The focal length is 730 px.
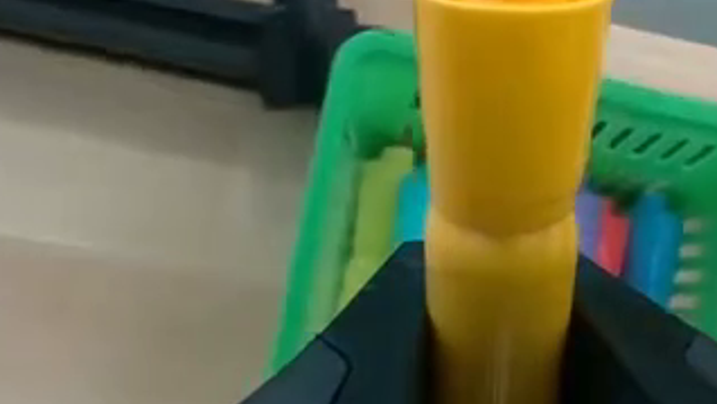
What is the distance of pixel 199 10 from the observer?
0.652 feet

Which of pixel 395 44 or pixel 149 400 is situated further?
pixel 149 400

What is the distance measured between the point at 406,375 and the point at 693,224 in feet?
0.50

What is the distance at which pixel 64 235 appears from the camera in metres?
0.21

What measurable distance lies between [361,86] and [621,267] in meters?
0.09

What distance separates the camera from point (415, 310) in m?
0.08

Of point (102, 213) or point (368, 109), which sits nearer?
point (368, 109)

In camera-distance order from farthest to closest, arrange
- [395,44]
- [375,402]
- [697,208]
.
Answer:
[697,208]
[395,44]
[375,402]

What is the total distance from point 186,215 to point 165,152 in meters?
0.02

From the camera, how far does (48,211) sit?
20.6cm

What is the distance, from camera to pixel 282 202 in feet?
0.69

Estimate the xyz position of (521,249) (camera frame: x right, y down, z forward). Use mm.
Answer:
(17, 5, 76)

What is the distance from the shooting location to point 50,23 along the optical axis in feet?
0.65

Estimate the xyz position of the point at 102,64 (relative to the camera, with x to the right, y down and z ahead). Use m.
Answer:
(-0.071, -0.039, 0.212)

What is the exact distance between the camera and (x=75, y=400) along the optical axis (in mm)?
200

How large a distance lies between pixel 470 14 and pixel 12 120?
0.587ft

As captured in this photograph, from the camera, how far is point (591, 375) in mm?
79

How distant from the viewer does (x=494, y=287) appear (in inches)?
3.05

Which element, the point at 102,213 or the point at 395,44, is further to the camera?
the point at 102,213

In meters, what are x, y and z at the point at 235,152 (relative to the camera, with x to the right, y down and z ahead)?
(-0.034, -0.014, 0.211)

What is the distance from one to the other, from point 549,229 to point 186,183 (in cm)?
14.9

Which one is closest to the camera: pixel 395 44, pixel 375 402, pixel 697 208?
pixel 375 402

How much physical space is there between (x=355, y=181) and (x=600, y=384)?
0.354 feet
